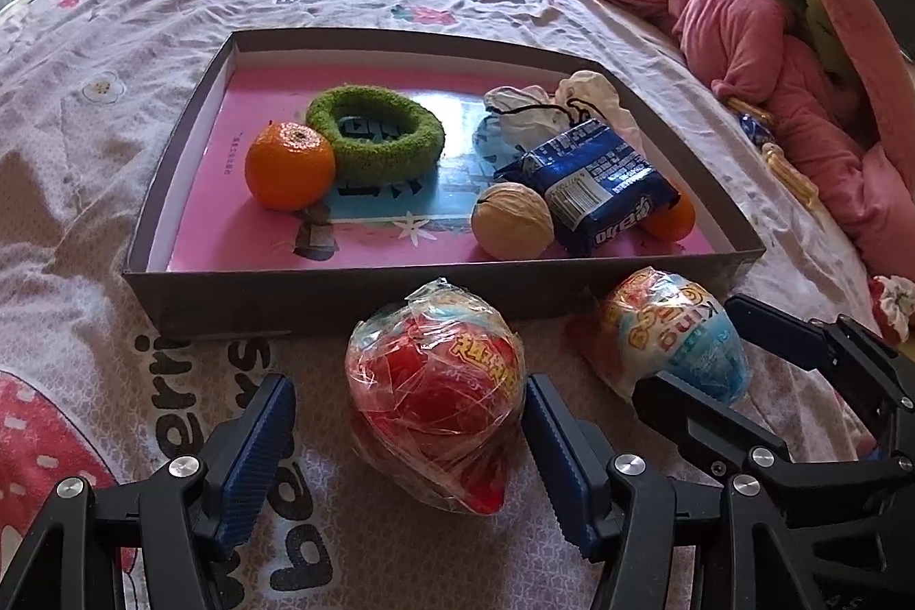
Query: Which way, left or right, would the blue snack pack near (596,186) travel in the picture if someone kicked it straight at the orange near (288,161)?
1. right
2. left
Result: 2
Query: If objects were handed over in order from the top of the image to the bottom, which of the red foil-wrapped toy egg near (436,371) or the blue snack pack would be handed over last?
1. the blue snack pack
2. the red foil-wrapped toy egg
Result: 2
Query: From the camera's view, which of the two is not the rightmost: the orange near (288,161) or the blue snack pack?
1. the orange
2. the blue snack pack
Result: 1
Query: With y pointing up, when moving the mouse from the red foil-wrapped toy egg near (436,371) to the orange near (288,161), is the vertical offset negative or positive?
1. positive
2. negative
Result: 1
